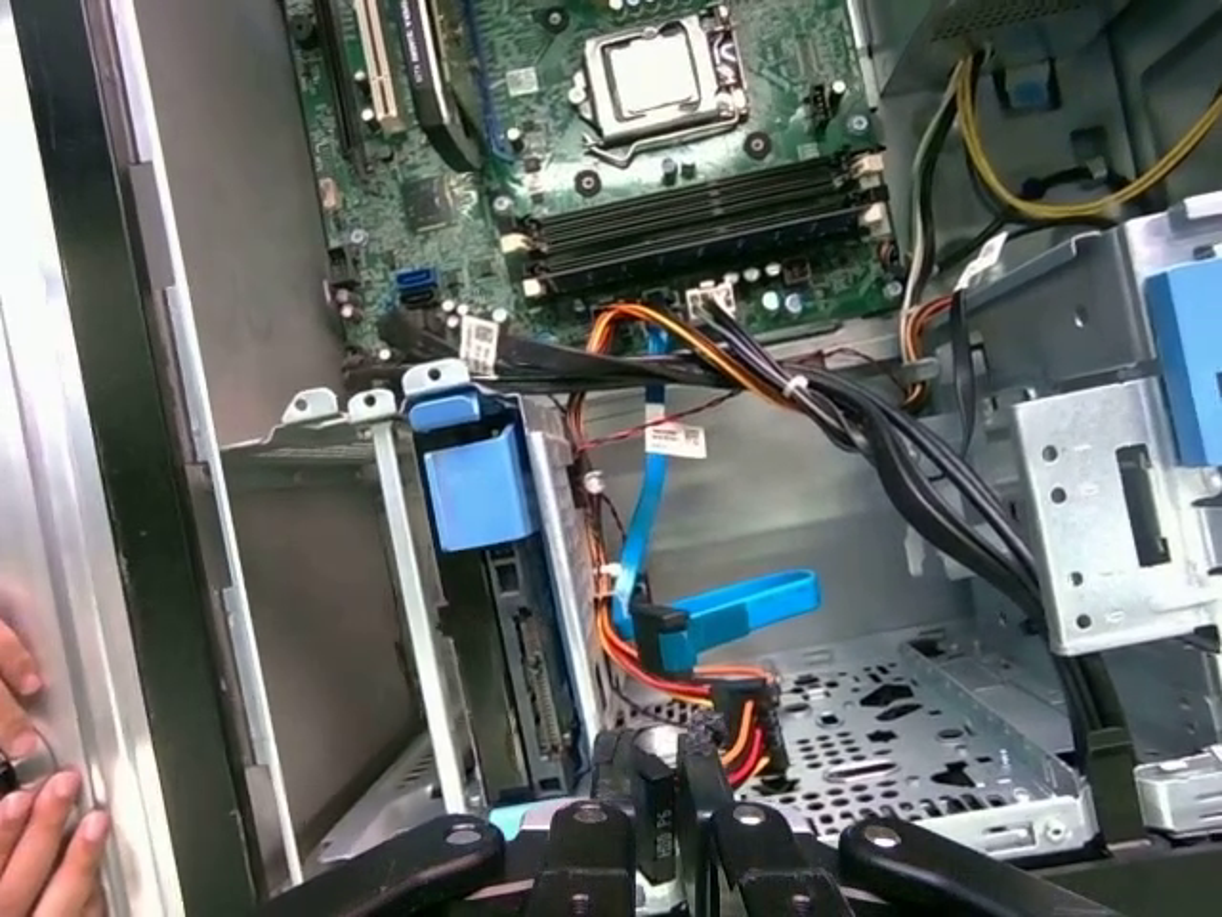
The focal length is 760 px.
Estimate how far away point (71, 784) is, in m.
0.366
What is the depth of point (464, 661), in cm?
19.7
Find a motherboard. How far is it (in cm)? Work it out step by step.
Pixel: (531, 163)
Edges: (317, 178), (878, 154)
Apparent span = sqrt((878 - 317)**2 + (178 - 154)**2) = 562 px
Real span ~ 24.2 cm
Distance = focal length * real span / apparent span = 760 * 24.2 / 562 = 32.7 cm
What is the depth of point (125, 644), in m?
0.366
